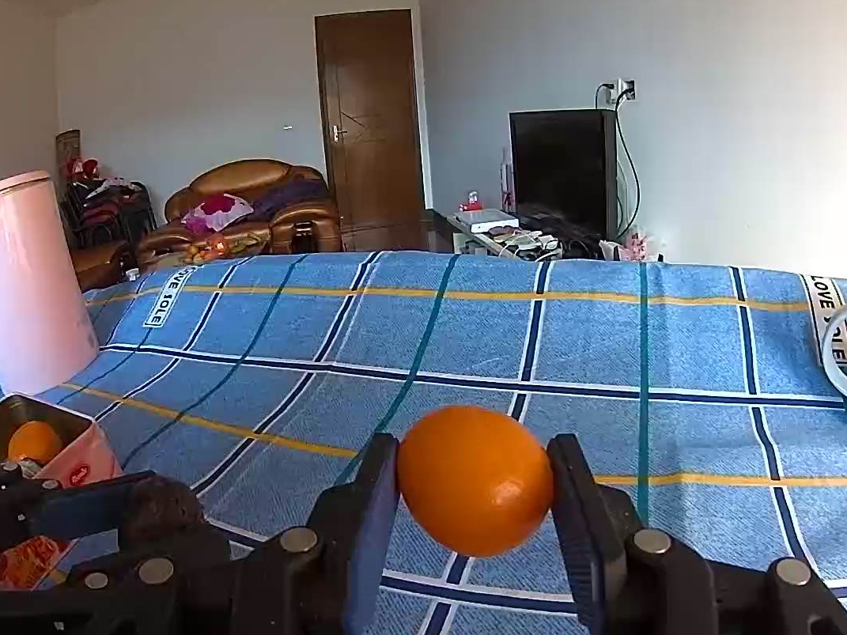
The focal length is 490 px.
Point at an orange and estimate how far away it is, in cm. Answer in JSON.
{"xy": [474, 474], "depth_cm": 10.1}
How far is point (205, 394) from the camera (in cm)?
33.6
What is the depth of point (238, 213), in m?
3.156
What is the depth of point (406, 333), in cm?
36.1
